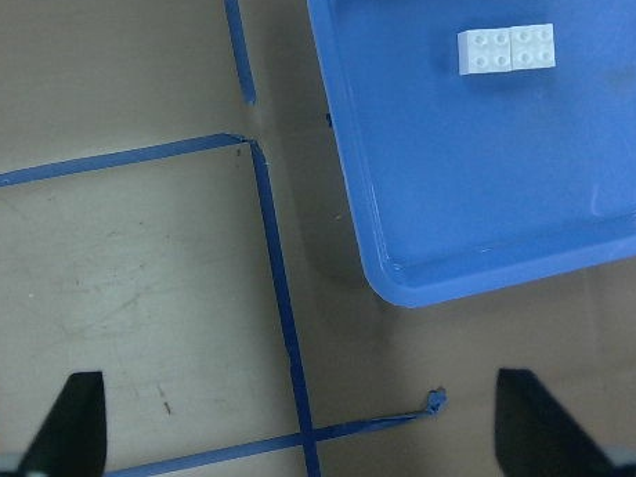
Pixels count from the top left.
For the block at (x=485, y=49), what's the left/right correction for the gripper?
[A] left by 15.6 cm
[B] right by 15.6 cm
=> [B]
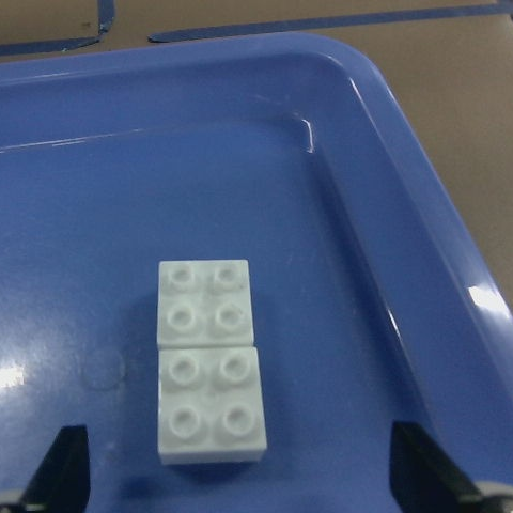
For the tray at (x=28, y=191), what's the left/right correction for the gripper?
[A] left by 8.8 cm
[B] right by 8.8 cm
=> [A]
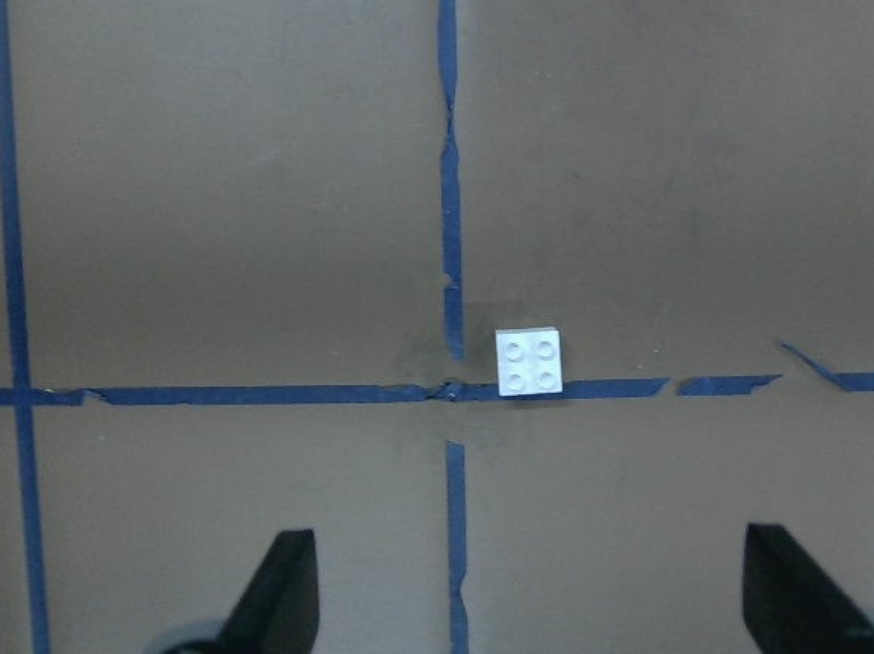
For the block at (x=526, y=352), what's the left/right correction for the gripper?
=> right by 1.4 cm
